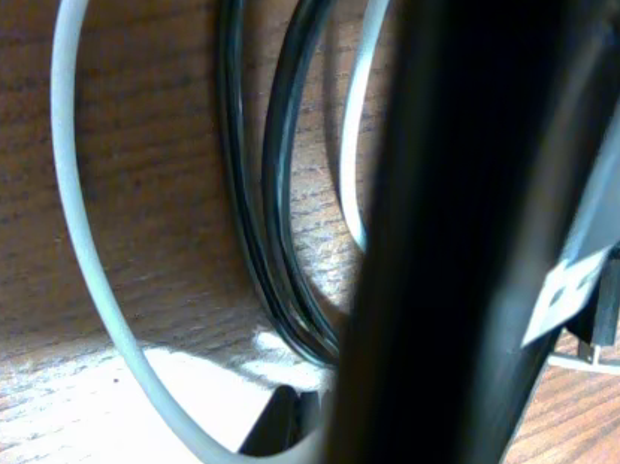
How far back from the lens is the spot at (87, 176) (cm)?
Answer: 8.0
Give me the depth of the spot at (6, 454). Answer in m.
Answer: 0.094
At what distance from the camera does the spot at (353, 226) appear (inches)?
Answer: 4.0
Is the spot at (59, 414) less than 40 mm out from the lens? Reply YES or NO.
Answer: NO
